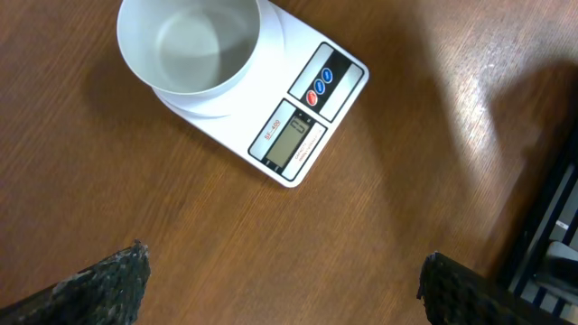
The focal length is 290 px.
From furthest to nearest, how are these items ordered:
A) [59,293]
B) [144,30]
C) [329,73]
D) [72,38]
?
[72,38] > [329,73] > [144,30] > [59,293]

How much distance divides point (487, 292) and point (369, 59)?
11.74 inches

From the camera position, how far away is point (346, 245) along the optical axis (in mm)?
305

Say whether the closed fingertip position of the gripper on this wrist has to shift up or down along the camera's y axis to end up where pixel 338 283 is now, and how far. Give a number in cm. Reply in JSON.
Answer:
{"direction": "down", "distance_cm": 9.0}

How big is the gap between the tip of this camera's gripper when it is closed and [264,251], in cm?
21.8

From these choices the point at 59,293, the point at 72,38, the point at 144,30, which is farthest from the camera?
the point at 72,38

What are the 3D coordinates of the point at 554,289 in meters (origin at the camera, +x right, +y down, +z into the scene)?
(0.250, 0.120, 0.275)

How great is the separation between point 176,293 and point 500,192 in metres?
0.358

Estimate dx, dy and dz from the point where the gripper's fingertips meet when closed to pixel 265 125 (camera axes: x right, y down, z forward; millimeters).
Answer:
(-24, -72, 200)

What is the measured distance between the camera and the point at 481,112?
0.320 meters

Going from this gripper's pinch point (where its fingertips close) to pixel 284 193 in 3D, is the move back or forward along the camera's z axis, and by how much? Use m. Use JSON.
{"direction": "forward", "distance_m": 0.215}

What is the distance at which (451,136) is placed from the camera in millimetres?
317

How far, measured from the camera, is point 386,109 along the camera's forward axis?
1.049ft

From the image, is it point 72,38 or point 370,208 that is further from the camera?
point 72,38

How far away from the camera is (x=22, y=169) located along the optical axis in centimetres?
31.3

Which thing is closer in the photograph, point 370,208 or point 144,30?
point 144,30

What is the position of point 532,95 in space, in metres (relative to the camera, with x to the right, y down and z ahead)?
(0.270, -0.075, 0.322)

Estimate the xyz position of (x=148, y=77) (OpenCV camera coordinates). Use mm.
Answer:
(-119, -73, 246)

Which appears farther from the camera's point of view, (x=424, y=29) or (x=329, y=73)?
(x=424, y=29)

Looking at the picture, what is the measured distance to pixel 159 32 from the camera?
11.00 inches

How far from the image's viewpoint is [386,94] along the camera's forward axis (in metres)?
0.321

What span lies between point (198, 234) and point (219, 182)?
57 millimetres

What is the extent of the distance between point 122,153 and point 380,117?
0.282m

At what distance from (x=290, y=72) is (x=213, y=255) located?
0.204m

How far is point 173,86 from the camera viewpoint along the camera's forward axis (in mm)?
275

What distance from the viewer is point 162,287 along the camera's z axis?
30.0cm

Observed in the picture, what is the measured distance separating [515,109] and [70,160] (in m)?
0.489
